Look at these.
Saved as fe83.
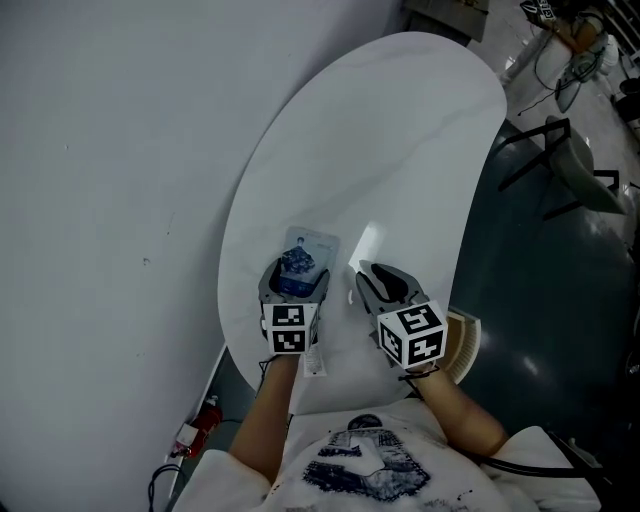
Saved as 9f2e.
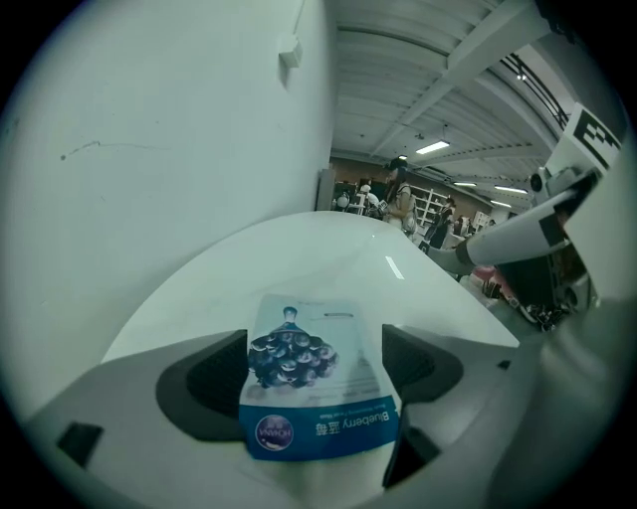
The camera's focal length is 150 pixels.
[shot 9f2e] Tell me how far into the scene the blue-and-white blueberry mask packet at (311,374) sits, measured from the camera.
10.2 cm
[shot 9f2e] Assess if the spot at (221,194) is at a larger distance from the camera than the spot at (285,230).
Nope
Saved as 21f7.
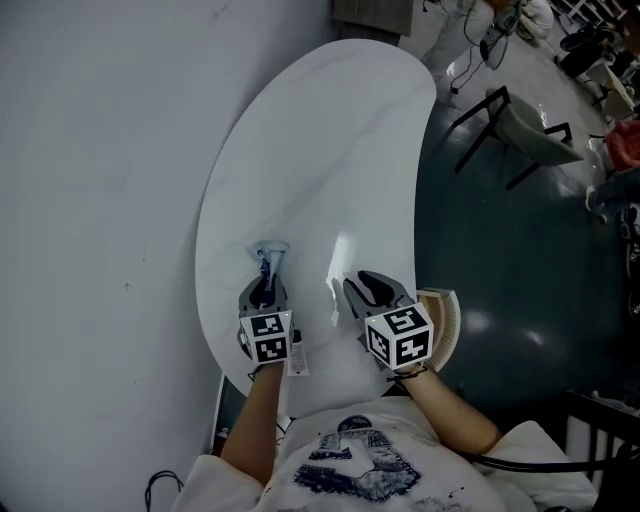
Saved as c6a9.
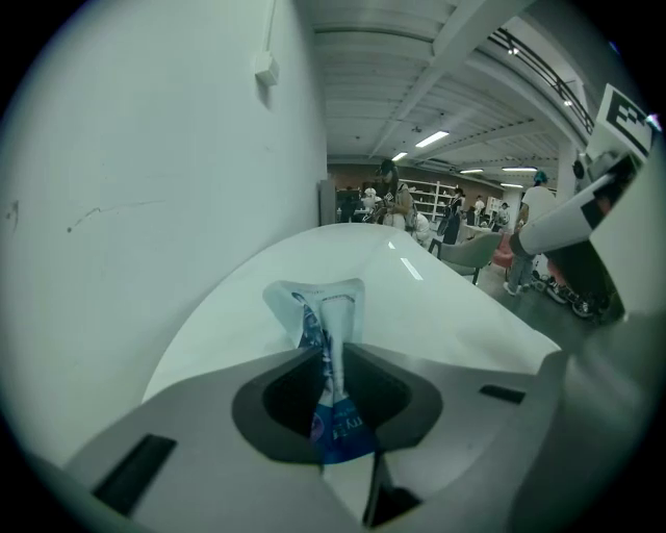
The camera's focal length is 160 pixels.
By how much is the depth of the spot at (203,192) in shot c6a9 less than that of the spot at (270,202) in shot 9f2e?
27.1 cm
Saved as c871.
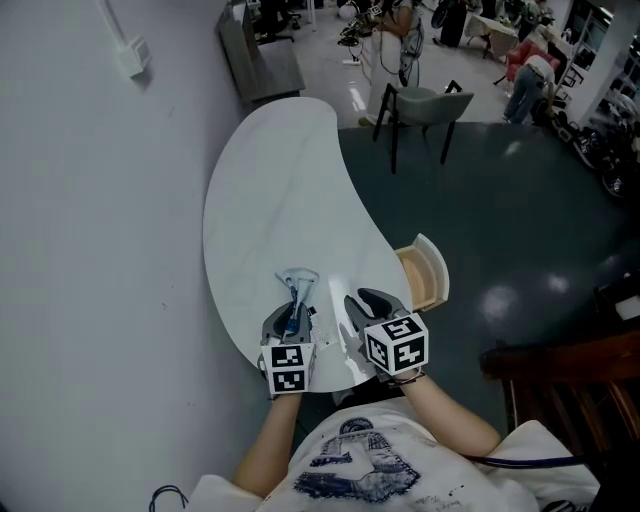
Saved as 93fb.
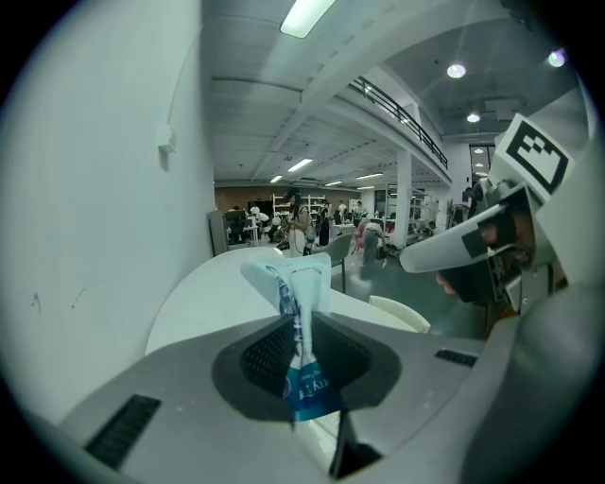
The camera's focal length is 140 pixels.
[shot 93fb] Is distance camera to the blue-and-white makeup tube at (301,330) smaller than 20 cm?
Yep
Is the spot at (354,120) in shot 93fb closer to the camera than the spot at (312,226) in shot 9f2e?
Nope
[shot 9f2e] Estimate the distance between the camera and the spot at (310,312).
16.2 cm
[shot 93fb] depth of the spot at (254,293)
45.1 cm
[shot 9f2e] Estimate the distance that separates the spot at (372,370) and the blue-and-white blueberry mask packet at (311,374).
5.4 cm
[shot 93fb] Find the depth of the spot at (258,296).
43.6 cm
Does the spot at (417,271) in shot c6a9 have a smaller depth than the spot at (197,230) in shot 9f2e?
Nope
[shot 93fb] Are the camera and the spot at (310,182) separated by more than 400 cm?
Yep
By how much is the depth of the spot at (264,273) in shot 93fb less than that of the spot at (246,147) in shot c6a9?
18.9 cm
